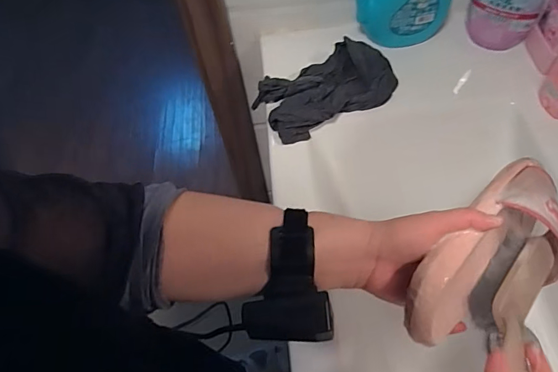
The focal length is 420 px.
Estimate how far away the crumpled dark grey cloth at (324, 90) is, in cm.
60.3
